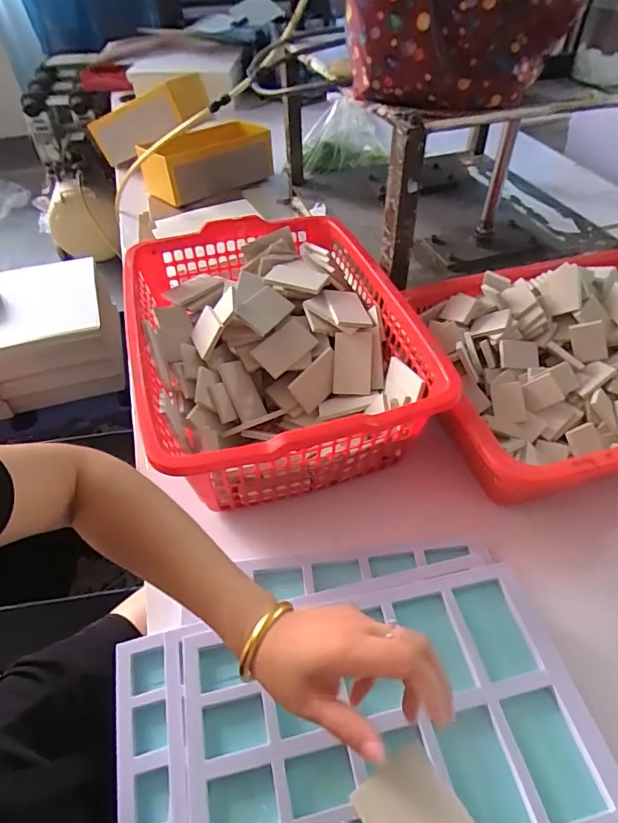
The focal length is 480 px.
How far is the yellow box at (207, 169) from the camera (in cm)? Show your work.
Edges: (143, 181), (271, 142)
Real size: about 35.2 cm
Size in the image = sqrt((271 - 143)^2 + (181 - 142)^2) = 134 px
Distance = focal length * real size / size in the image = 480 * 35.2 / 134 = 126.1 cm
